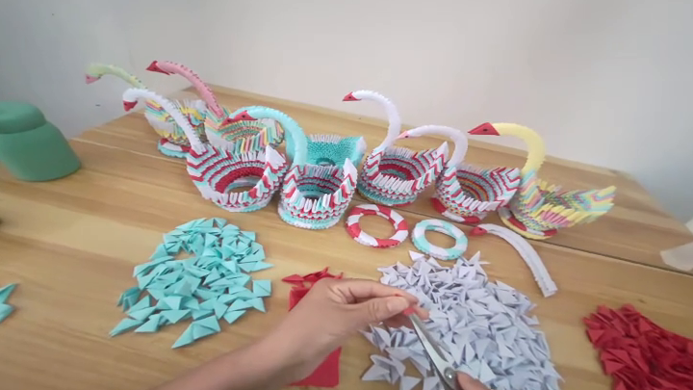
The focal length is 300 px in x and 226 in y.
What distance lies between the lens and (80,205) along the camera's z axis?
0.44m

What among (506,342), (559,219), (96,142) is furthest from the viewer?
(96,142)

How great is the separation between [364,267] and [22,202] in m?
0.49

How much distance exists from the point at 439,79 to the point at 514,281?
531mm

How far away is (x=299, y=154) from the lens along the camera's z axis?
1.291 ft

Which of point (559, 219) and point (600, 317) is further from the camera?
point (559, 219)

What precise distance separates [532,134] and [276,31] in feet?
1.75

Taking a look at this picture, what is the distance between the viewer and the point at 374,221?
49.5 centimetres

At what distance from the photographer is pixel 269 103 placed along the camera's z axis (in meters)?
0.65

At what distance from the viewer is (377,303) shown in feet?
0.91

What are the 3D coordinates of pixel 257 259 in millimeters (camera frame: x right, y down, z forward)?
(-112, 105, 399)

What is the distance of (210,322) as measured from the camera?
337mm

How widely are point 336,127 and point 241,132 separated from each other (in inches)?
10.34

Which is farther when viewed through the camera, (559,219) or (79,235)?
(559,219)

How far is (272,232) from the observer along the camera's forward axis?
0.45 meters

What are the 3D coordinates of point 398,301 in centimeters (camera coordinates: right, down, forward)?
(4.5, 11.9, 27.7)

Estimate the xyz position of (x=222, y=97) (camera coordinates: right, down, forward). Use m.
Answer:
(-0.279, -0.290, 0.648)

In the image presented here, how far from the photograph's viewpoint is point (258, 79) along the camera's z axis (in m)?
0.61

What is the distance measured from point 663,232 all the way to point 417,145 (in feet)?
1.76

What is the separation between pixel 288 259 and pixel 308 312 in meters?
0.15

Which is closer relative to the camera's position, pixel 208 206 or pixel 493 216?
pixel 208 206

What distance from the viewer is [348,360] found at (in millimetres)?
342

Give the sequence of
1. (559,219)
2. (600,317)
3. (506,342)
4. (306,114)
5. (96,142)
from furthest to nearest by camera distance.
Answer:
(306,114), (96,142), (559,219), (600,317), (506,342)
